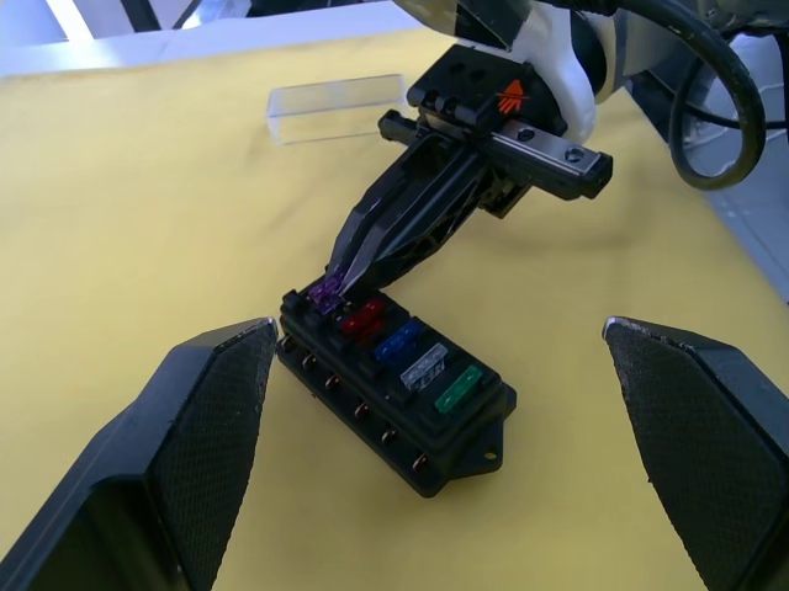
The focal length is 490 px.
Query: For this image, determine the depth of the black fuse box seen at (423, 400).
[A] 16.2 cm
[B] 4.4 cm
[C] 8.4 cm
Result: [A] 16.2 cm
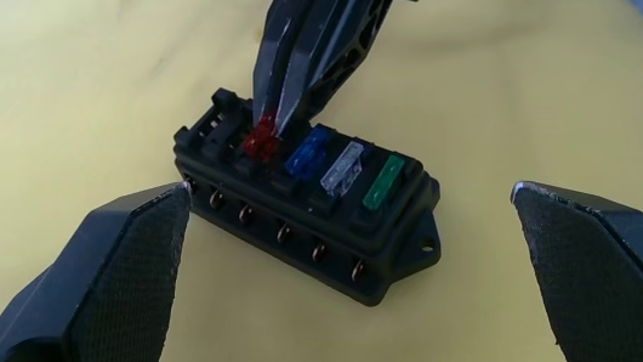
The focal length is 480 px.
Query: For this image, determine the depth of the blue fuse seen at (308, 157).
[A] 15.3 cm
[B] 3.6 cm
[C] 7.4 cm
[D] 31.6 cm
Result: [A] 15.3 cm
